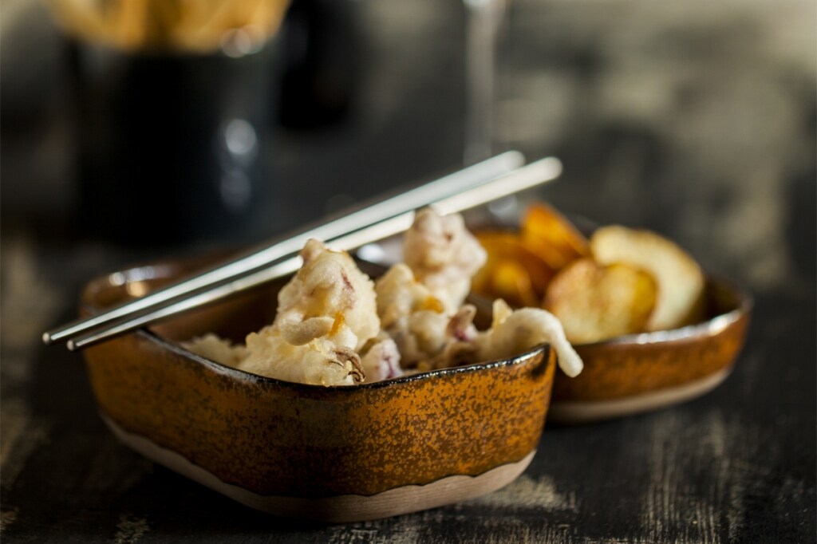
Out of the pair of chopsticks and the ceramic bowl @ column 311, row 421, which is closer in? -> It looks like the ceramic bowl is nearer.
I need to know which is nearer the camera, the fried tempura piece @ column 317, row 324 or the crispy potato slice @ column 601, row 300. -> The fried tempura piece is in front.
